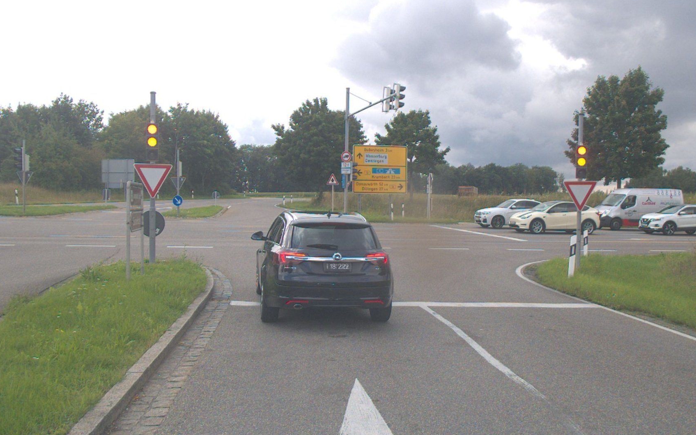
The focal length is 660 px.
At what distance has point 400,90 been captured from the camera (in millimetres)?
31628

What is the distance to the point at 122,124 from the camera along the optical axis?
247 feet

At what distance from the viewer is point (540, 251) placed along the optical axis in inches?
915

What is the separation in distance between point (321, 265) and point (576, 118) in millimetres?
49324

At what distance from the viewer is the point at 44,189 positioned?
200ft

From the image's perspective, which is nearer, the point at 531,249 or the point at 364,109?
the point at 531,249

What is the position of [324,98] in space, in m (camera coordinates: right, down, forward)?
(-2.57, -12.16, 71.14)

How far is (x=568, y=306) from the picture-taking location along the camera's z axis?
11198 millimetres

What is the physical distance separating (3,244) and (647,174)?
4633 cm

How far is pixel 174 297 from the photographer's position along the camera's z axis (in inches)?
362

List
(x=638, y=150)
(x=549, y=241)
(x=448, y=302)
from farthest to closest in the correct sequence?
(x=638, y=150) > (x=549, y=241) > (x=448, y=302)

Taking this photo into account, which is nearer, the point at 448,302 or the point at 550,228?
the point at 448,302

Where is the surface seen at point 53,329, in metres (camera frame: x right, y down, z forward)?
(-3.10, 1.12, 6.97)

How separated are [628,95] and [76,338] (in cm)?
5137

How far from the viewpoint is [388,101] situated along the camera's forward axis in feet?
109

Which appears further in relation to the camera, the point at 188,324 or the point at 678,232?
the point at 678,232

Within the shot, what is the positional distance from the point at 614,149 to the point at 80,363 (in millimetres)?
50643

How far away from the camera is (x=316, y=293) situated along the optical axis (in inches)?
327

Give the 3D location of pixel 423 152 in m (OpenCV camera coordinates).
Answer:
(6.39, -5.29, 56.33)

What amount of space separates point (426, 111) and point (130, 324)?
52.3 meters

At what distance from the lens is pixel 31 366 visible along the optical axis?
5766mm

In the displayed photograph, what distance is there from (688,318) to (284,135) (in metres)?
61.9

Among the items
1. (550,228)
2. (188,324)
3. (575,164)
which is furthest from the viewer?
(575,164)
